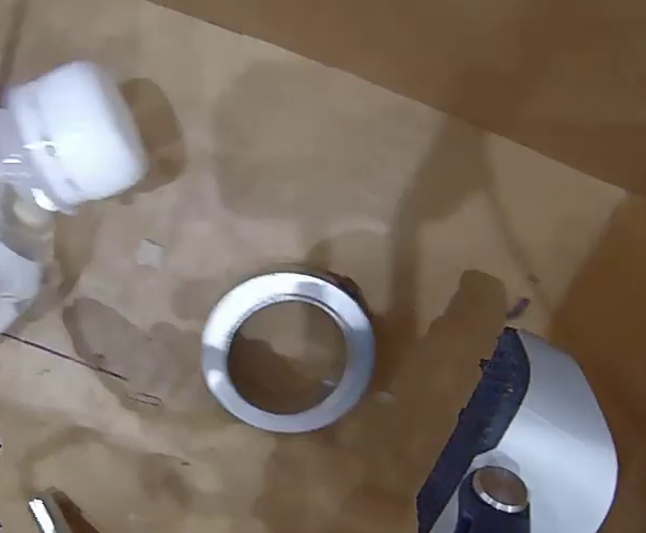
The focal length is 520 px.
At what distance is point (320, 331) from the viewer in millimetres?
538

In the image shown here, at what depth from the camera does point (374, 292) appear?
54.7 cm

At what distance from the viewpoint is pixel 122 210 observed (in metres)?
0.51

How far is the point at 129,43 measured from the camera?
48.7 centimetres

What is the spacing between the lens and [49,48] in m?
0.48

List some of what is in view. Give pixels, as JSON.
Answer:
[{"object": "metal ring", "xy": [286, 359]}]
